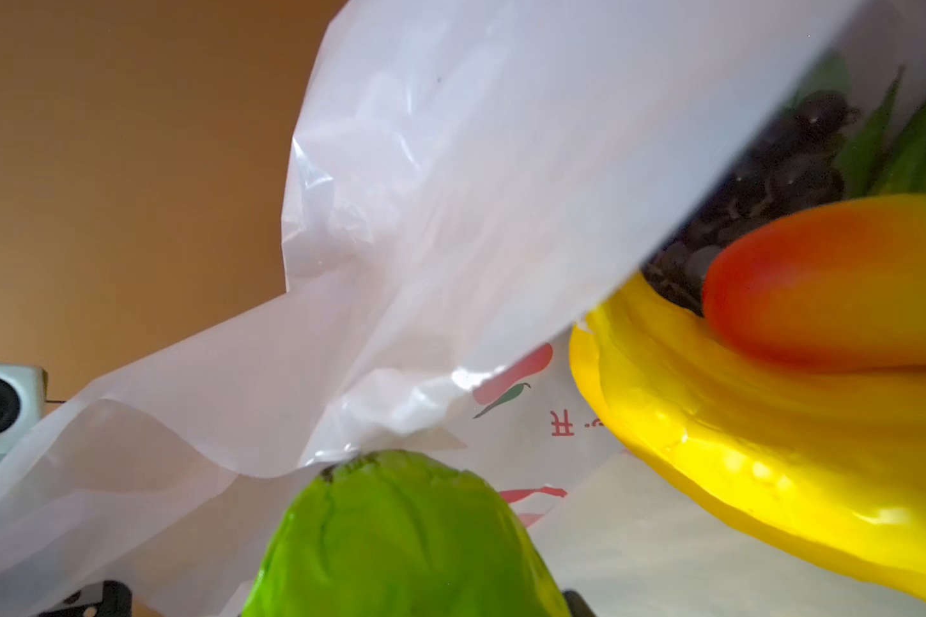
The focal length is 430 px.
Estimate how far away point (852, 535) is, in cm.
12.9
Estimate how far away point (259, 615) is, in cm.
6.8
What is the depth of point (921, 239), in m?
0.12
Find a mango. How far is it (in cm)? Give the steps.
Location: (896, 280)
Edges: (878, 197), (880, 368)
Apparent size = sqrt((880 - 878)^2 + (368 - 197)^2) = 171 px
Real size: about 5.1 cm
Distance from the camera = focal length * real size / apparent size = 430 * 5.1 / 171 = 12.8 cm
